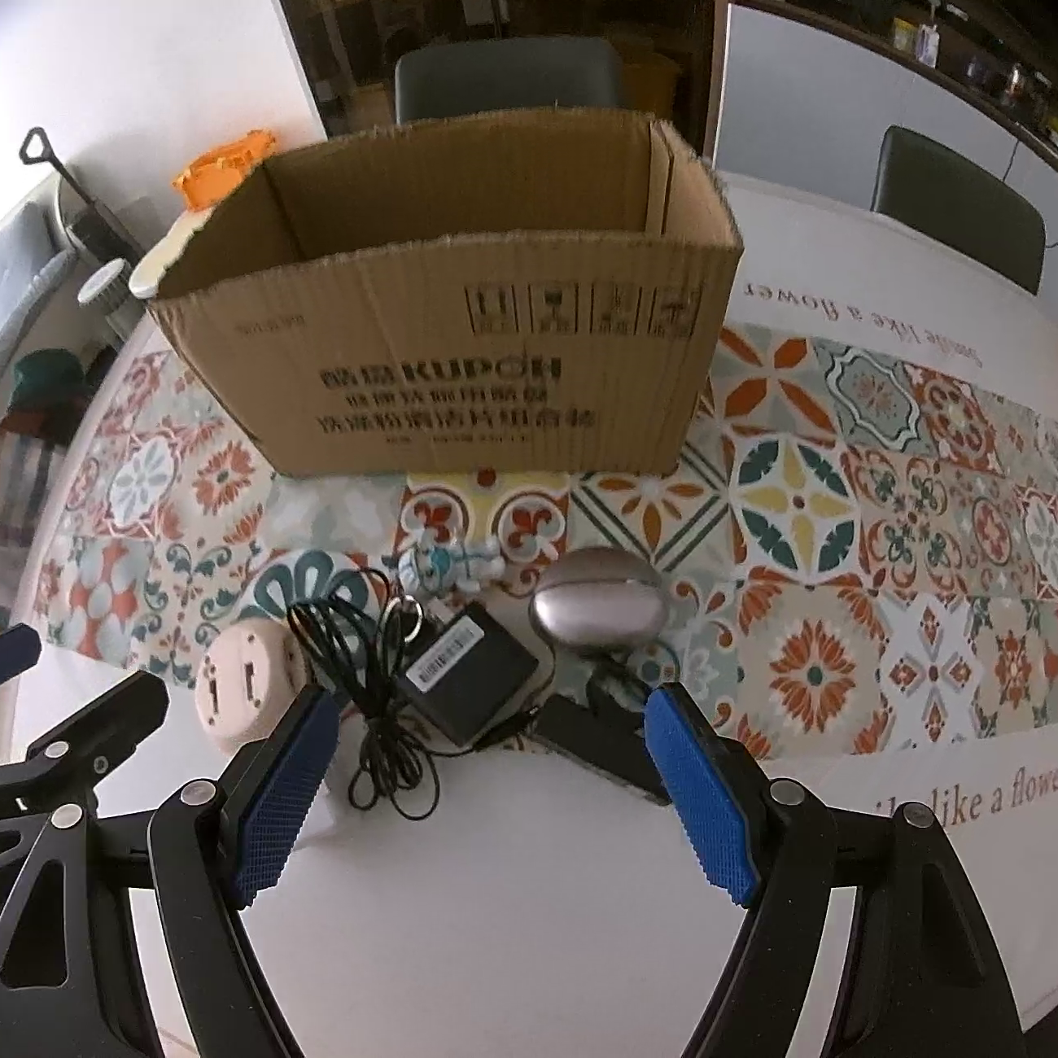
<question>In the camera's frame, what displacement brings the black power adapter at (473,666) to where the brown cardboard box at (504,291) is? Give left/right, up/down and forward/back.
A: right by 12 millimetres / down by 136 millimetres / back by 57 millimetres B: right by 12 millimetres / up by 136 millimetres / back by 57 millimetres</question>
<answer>B</answer>
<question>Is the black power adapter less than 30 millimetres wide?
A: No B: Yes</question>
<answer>A</answer>
